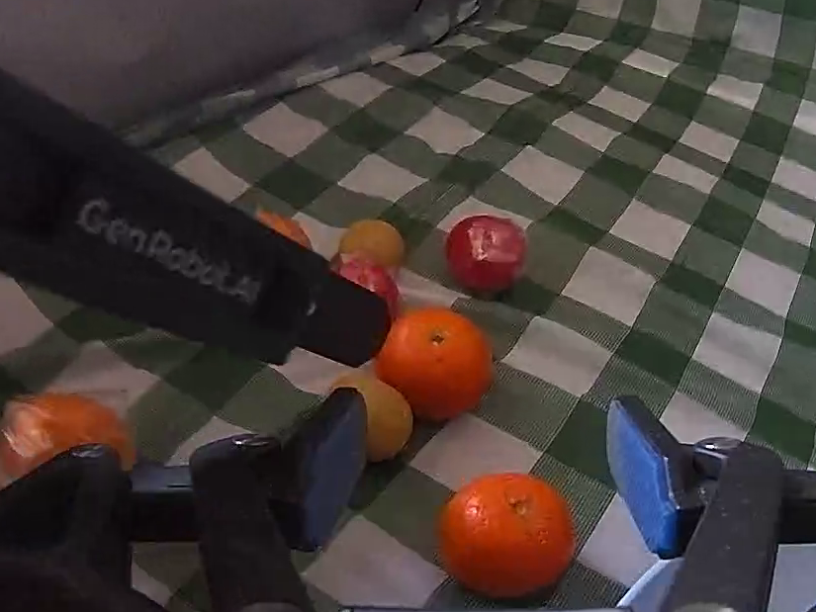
If the orange at x=504, y=538 and the small fruit at x=488, y=247 were towed in a line straight toward the camera, would the orange at x=504, y=538 be in front? Format: JSON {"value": "yes"}
Were the photo printed and hung upside down on a wall, which of the orange at x=504, y=538 or the small fruit at x=488, y=247 would be seen nearer the floor? Format: JSON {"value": "the small fruit"}
